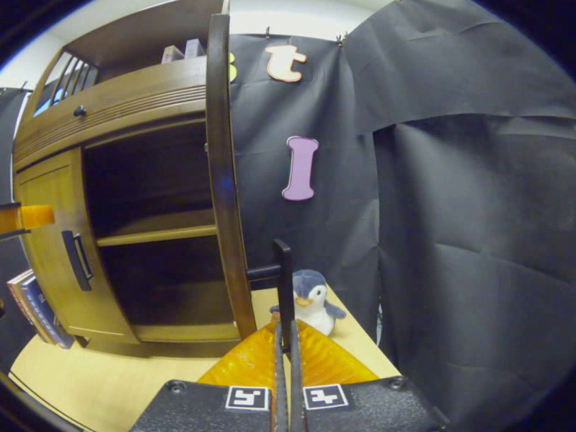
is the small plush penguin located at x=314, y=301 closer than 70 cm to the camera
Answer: Yes.
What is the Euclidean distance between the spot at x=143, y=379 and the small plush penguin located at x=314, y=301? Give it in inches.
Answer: That's roughly 19.5 in.
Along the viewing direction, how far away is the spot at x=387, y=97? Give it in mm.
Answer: Approximately 697 mm.
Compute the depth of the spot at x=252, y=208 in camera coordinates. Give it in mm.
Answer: Somewhere near 989 mm.
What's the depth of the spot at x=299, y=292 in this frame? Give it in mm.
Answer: Its depth is about 488 mm.
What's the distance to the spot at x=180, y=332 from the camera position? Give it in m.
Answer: 0.441 m.
